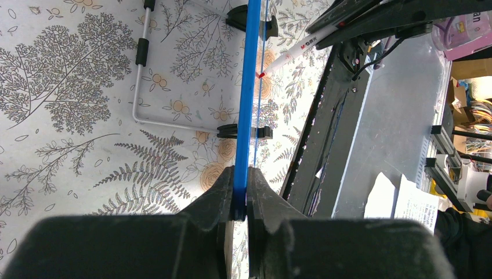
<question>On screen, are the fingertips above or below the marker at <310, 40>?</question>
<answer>below</answer>
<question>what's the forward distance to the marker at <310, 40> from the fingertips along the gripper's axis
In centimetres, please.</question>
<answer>around 12.3 cm</answer>
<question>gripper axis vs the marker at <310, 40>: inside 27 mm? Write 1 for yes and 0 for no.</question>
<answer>0</answer>
